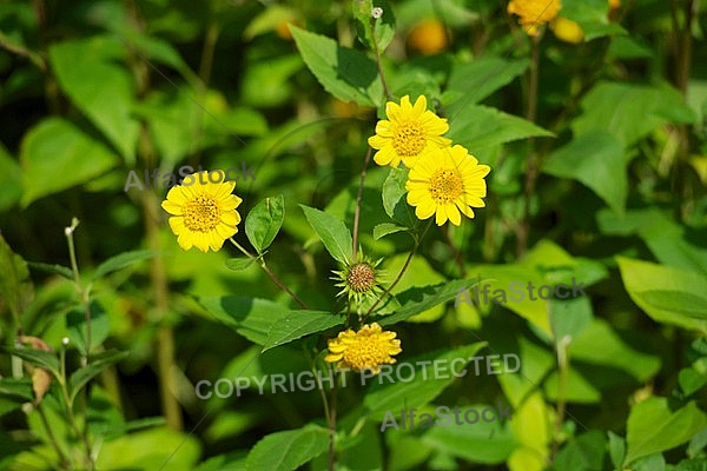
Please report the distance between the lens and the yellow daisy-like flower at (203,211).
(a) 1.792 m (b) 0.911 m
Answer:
b
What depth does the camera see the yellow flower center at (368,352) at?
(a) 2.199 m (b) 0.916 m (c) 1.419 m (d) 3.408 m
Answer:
b
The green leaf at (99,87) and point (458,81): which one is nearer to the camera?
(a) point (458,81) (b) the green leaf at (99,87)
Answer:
a
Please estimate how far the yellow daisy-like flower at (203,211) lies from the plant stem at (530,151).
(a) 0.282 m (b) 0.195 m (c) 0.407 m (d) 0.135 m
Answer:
c
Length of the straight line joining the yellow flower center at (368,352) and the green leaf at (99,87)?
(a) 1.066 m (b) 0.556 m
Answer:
b
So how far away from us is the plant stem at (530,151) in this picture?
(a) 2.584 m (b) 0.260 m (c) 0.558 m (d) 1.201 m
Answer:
d
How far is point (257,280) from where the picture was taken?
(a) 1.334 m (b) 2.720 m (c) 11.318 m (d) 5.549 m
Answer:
a
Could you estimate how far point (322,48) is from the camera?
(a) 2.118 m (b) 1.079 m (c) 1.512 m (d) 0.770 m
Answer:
b
